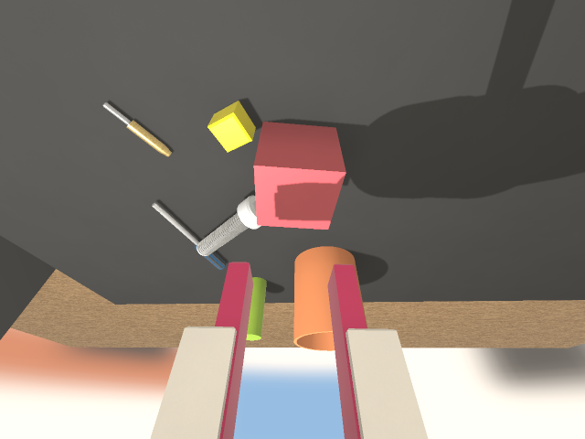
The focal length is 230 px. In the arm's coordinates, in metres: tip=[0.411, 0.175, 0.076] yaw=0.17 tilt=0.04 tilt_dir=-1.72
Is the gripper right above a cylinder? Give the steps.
Cylinder: at (257, 309)
Where the gripper would land: (292, 206)
Error right in the picture ≈ -0.045 m
Error up in the picture ≈ -0.222 m
Picture right, in the arm's axes = (cos(yaw), sin(yaw)) = (cos(0.17), sin(0.17)) = (0.986, 0.169)
Picture up, in the arm's axes = (-sin(yaw), cos(yaw)) = (-0.169, 0.986)
Move = error right * picture right + error up * picture up = -0.045 * (0.986, 0.169) + (-0.222) * (-0.169, 0.986) = (-0.007, -0.226) m
New position = tip + move = (0.411, 0.175) + (-0.007, -0.226) = (0.404, -0.051) m
Distance to move = sqrt((-0.007)^2 + (-0.226)^2) = 0.226 m
Lined up (within 0.02 m)? 0.226 >= 0.02, so no
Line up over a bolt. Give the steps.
Bolt: at (230, 227)
Where the gripper would land: (292, 206)
Error right in the picture ≈ -0.062 m
Error up in the picture ≈ -0.067 m
Picture right, in the arm's axes = (cos(yaw), sin(yaw)) = (cos(0.17), sin(0.17)) = (0.986, 0.169)
Picture up, in the arm's axes = (-sin(yaw), cos(yaw)) = (-0.169, 0.986)
Move = error right * picture right + error up * picture up = -0.062 * (0.986, 0.169) + (-0.067) * (-0.169, 0.986) = (-0.050, -0.077) m
New position = tip + move = (0.411, 0.175) + (-0.050, -0.077) = (0.361, 0.098) m
Distance to move = sqrt((-0.050)^2 + (-0.077)^2) = 0.092 m
Already lined up (within 0.02 m)? 0.092 >= 0.02, so no
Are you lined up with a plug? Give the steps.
Plug: at (140, 132)
Where the gripper would land: (292, 206)
Error right in the picture ≈ -0.119 m
Error up in the picture ≈ 0.027 m
Picture right, in the arm's axes = (cos(yaw), sin(yaw)) = (cos(0.17), sin(0.17)) = (0.986, 0.169)
Picture up, in the arm's axes = (-sin(yaw), cos(yaw)) = (-0.169, 0.986)
Move = error right * picture right + error up * picture up = -0.119 * (0.986, 0.169) + 0.027 * (-0.169, 0.986) = (-0.122, 0.007) m
New position = tip + move = (0.411, 0.175) + (-0.122, 0.007) = (0.289, 0.182) m
Distance to move = sqrt((-0.122)^2 + 0.007^2) = 0.122 m
Lined up (within 0.02 m)? 0.122 >= 0.02, so no
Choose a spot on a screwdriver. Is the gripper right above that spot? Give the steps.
Screwdriver: at (212, 258)
Where the gripper would land: (292, 206)
Error right in the picture ≈ -0.102 m
Error up in the picture ≈ -0.147 m
Picture right, in the arm's axes = (cos(yaw), sin(yaw)) = (cos(0.17), sin(0.17)) = (0.986, 0.169)
Picture up, in the arm's axes = (-sin(yaw), cos(yaw)) = (-0.169, 0.986)
Move = error right * picture right + error up * picture up = -0.102 * (0.986, 0.169) + (-0.147) * (-0.169, 0.986) = (-0.076, -0.162) m
New position = tip + move = (0.411, 0.175) + (-0.076, -0.162) = (0.335, 0.013) m
Distance to move = sqrt((-0.076)^2 + (-0.162)^2) = 0.179 m
Lined up (within 0.02 m)? 0.179 >= 0.02, so no
